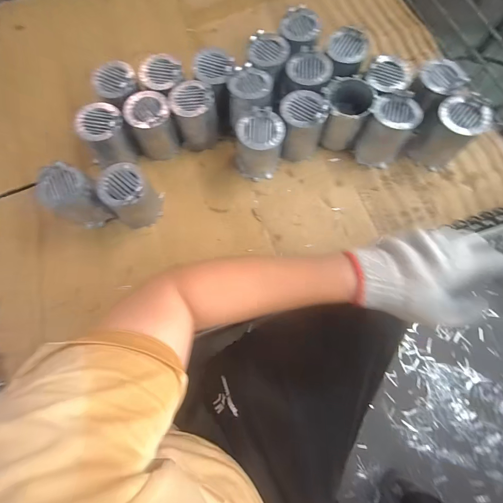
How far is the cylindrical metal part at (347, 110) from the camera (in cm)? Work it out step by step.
Opposite edges: (351, 77), (343, 150)
Physical size ≈ 15.4 cm
Size in pixels = √((351 - 343)² + (150 - 77)²) = 73 px
Focal length ≈ 290 px
Distance from the camera = focal length · physical size / size in pixels = 290 · 15.4 / 73 = 61.2 cm
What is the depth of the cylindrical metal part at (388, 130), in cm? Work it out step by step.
Opposite edges: (404, 94), (370, 167)
Physical size ≈ 16.4 cm
Size in pixels = √((404 - 370)² + (167 - 94)²) = 81 px
Distance from the camera = focal length · physical size / size in pixels = 290 · 16.4 / 81 = 58.7 cm
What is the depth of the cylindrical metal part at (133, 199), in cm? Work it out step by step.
Opposite edges: (107, 167), (150, 225)
Physical size ≈ 14.4 cm
Size in pixels = √((150 - 107)² + (225 - 167)²) = 72 px
Distance from the camera = focal length · physical size / size in pixels = 290 · 14.4 / 72 = 58.0 cm
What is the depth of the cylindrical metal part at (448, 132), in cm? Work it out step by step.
Opposite edges: (412, 160), (484, 101)
Physical size ≈ 19.1 cm
Size in pixels = √((484 - 412)² + (160 - 101)²) = 93 px
Distance from the camera = focal length · physical size / size in pixels = 290 · 19.1 / 93 = 59.6 cm
